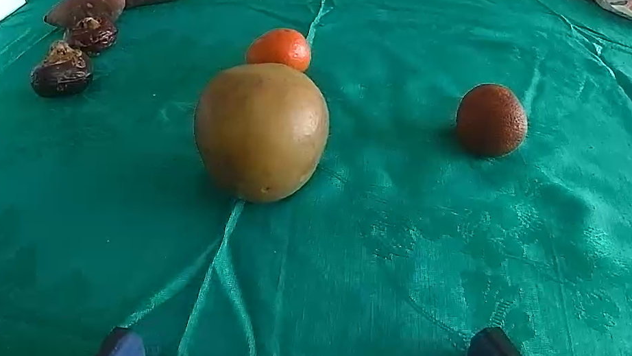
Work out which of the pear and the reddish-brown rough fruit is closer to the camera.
the pear
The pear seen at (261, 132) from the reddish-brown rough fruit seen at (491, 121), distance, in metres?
0.097m
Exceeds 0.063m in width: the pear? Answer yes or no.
no
